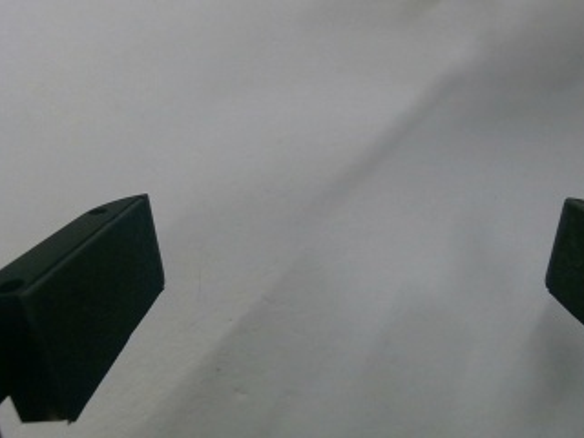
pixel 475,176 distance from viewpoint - 0.14 metres.
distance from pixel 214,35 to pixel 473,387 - 0.21 metres.
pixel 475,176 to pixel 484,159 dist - 0.01 metres.
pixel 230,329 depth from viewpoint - 0.13 metres.
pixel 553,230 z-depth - 0.13 metres.
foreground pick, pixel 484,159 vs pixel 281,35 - Pixel 484,159.
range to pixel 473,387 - 0.11 metres.
